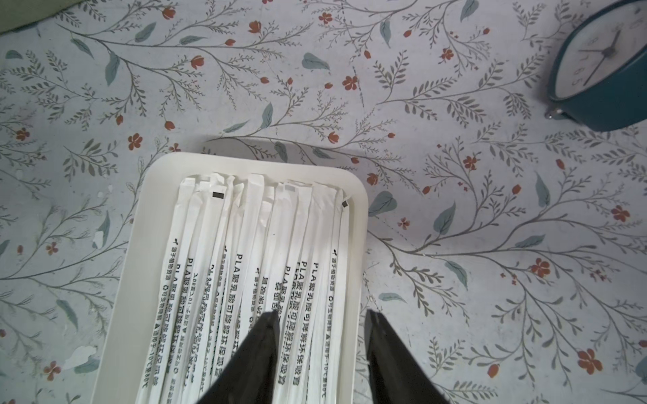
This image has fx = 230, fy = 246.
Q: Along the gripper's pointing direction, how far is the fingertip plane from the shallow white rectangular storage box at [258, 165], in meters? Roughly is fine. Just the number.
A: 0.14
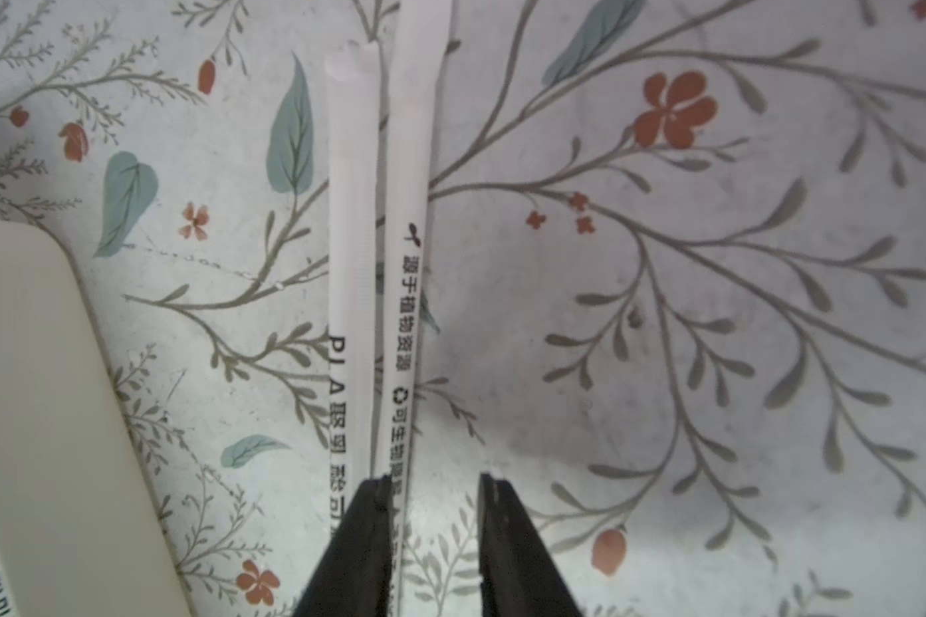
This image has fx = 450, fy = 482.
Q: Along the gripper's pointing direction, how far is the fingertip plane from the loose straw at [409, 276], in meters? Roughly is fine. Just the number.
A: 0.04
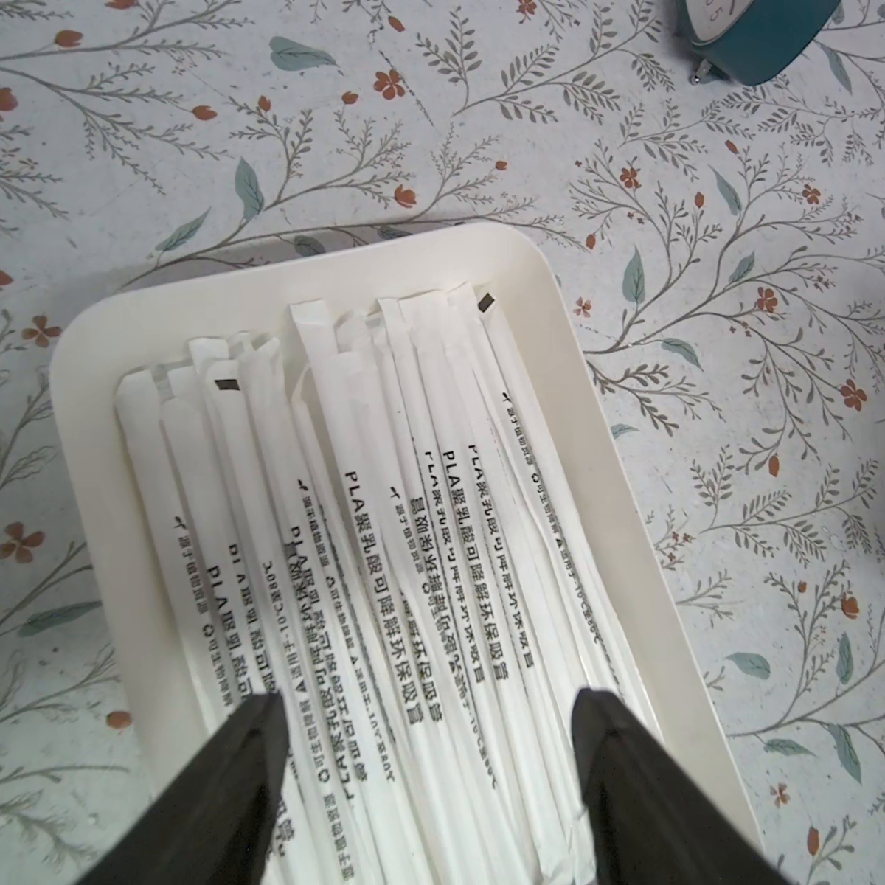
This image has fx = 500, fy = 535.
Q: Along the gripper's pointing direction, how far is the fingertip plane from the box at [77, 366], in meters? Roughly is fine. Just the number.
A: 0.09
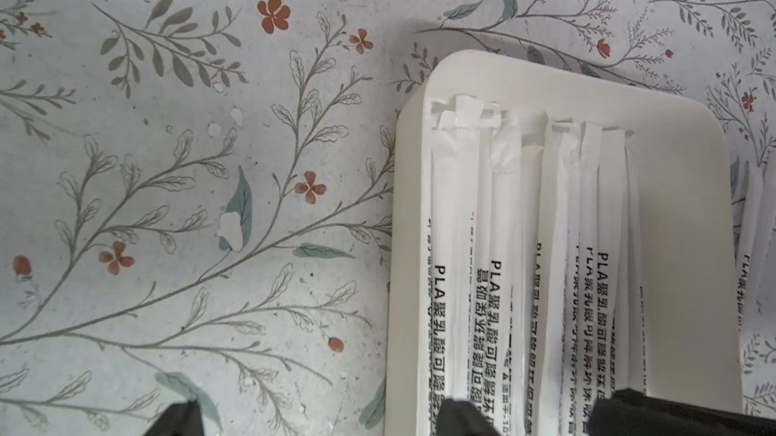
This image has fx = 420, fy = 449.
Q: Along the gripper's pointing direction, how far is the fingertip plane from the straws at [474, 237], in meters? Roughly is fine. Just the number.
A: 0.11
